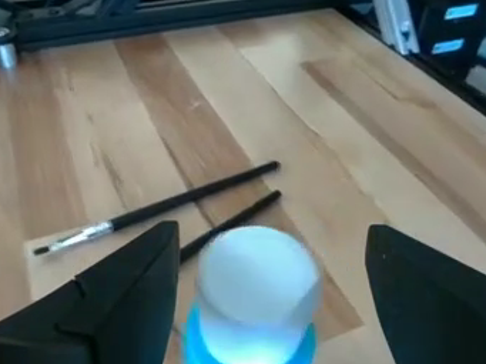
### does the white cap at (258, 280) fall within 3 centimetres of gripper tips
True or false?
true

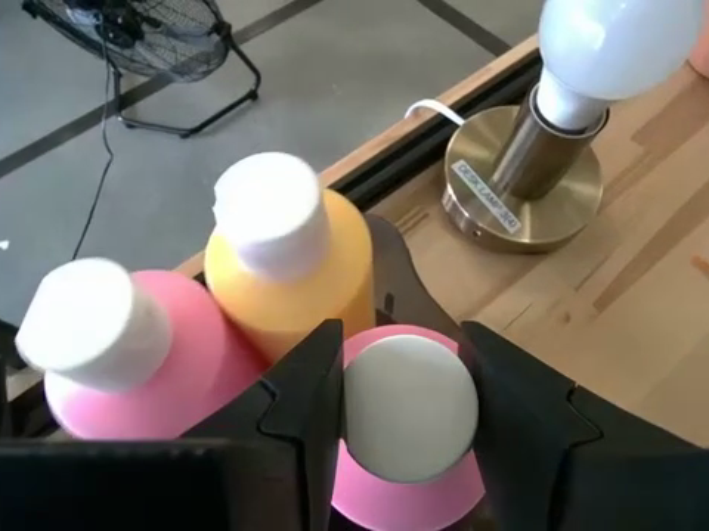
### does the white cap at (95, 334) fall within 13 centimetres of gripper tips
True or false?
true

